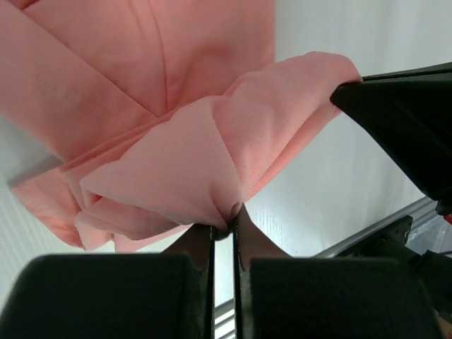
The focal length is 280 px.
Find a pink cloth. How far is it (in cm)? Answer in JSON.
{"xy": [165, 109], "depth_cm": 22.5}
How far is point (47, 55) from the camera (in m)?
0.175
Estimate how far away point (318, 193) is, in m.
0.363
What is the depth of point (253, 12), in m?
0.234
